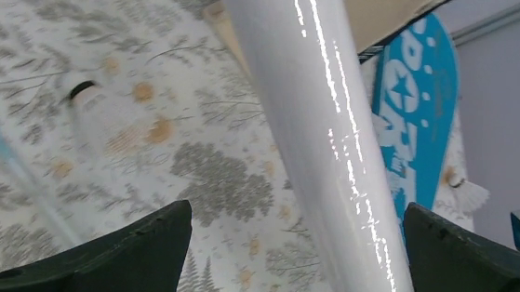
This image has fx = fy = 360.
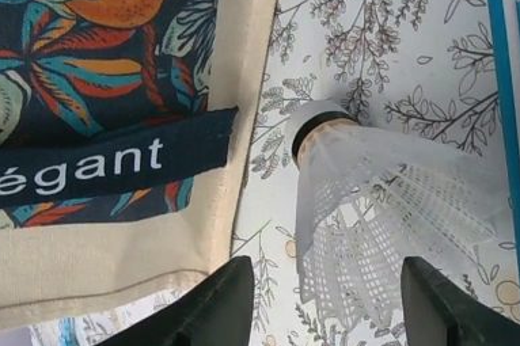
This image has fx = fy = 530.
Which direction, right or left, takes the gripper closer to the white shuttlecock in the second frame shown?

right

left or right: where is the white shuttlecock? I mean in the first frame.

left

